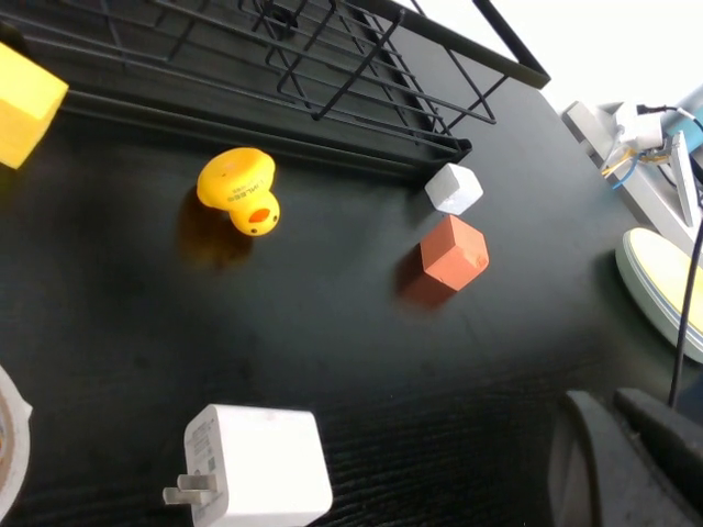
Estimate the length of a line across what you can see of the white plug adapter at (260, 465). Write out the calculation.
True span ≈ 5.9 cm
Edges: (186, 465), (326, 465)
Apparent span = 326 − 186 = 140 px
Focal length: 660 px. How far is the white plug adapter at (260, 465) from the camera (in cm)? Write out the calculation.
Depth = focal length × true span / apparent span = 660 × 5.9 / 140 = 27.8 cm
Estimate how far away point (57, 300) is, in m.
0.294
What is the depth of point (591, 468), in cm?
8.7
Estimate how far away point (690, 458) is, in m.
0.088
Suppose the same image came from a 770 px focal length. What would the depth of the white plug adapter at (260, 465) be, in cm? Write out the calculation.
Depth = focal length × true span / apparent span = 770 × 5.9 / 140 = 32.5 cm
